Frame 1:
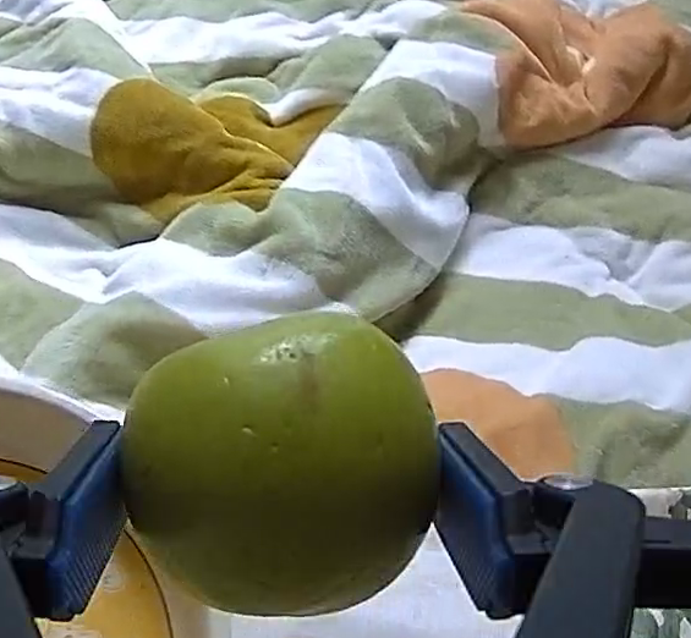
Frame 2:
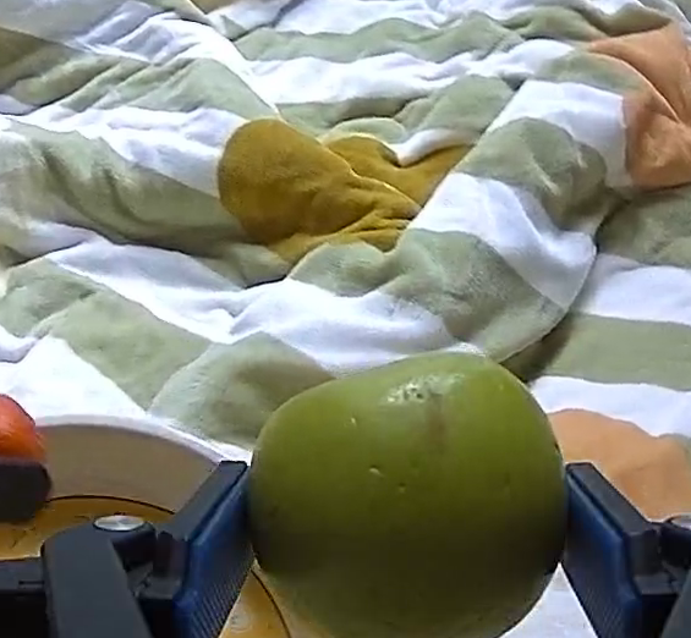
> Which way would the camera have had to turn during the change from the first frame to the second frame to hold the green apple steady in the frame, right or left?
Right
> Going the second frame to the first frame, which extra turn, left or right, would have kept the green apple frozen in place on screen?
Left
